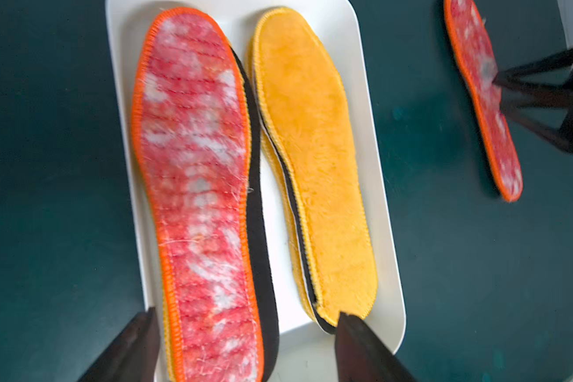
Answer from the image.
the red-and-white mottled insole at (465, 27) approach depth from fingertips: 30 cm
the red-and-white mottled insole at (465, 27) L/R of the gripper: Right
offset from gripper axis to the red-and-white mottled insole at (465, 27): 24 cm right / 7 cm up
